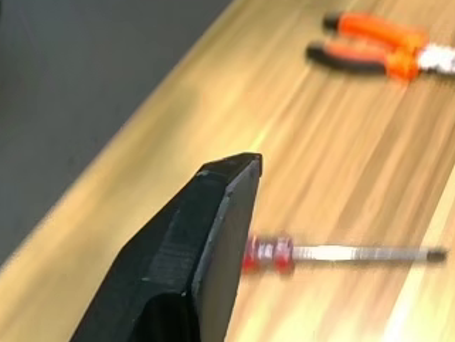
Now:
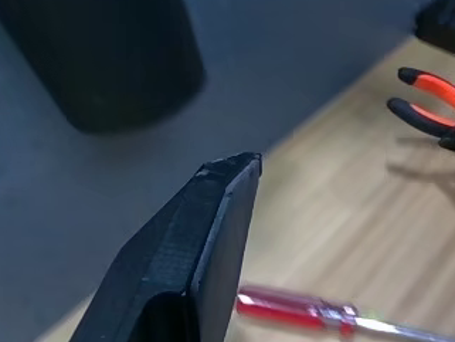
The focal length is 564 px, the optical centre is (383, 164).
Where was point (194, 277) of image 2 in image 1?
on the gripper
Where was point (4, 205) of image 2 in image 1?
out of view
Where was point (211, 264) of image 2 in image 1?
on the gripper
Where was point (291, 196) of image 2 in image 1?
[197, 125]
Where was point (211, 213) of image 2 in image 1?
on the gripper
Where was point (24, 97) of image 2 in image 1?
out of view
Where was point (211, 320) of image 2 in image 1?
on the gripper
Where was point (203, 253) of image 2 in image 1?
on the gripper
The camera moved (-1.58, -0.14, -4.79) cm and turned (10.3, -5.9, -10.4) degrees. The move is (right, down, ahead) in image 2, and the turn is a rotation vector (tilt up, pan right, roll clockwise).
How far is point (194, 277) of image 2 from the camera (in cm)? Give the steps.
Match in image 1: it moves with the camera, so can't triangulate
Depth ≈ 8.3 cm
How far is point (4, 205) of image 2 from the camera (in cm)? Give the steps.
Match in image 1: out of view, so can't triangulate
Depth ≈ 28.3 cm
